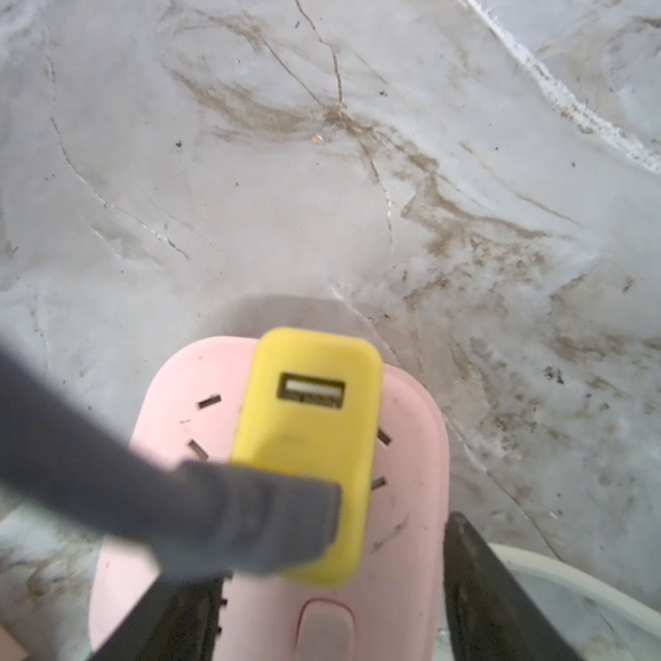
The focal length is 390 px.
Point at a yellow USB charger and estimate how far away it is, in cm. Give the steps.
Position in the image: (309, 437)
Endpoints: (233, 446), (372, 466)
Size in the image = sqrt((372 - 233)^2 + (466 - 446)^2) = 140 px
Actual size: about 2.5 cm
Depth = focal length * actual size / size in the image = 390 * 2.5 / 140 = 7.0 cm
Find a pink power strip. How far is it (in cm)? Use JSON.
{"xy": [176, 425], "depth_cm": 11.9}
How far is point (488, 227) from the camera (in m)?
0.165
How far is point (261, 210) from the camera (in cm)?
17.1
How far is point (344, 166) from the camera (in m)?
0.175
